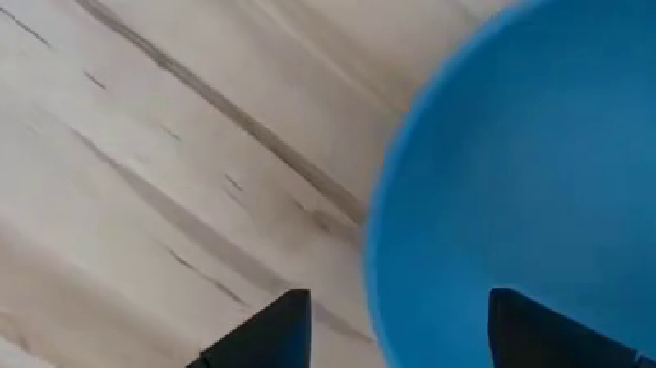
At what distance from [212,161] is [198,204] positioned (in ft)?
0.058

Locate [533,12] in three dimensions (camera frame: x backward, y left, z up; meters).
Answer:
(-0.135, -0.052, 0.043)

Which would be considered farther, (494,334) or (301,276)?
(301,276)

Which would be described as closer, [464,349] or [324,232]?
[464,349]

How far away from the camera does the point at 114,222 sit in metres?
0.208

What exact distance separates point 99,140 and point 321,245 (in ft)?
0.300

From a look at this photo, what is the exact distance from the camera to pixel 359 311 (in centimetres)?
21.8

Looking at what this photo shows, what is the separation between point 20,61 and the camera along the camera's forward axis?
196 mm

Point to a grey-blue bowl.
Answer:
(637, 174)

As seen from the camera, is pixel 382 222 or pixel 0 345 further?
pixel 0 345

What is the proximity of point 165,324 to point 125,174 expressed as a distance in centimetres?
6.2

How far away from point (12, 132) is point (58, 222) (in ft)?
0.119

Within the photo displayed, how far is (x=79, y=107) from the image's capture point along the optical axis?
0.655ft

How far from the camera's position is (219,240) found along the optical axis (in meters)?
0.210

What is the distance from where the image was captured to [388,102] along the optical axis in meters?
0.203

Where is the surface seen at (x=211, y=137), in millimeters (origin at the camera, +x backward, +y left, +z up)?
(-203, 43, 17)

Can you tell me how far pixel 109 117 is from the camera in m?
0.201

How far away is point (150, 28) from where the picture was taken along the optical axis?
0.196 meters
